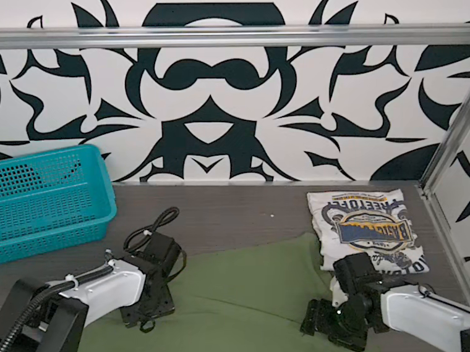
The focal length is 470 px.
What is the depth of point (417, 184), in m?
1.267
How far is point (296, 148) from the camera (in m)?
1.203
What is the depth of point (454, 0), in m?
0.918
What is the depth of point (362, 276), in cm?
77.4
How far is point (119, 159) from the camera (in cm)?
121.2
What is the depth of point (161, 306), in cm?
89.6
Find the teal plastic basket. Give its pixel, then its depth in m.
(2, 210), 1.183 m
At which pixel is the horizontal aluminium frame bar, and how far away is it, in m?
(309, 36), 0.957 m
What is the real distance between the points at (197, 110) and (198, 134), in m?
0.074
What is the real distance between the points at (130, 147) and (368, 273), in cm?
66.6
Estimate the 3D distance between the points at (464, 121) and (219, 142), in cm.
57.7
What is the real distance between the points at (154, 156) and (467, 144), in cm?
77.2
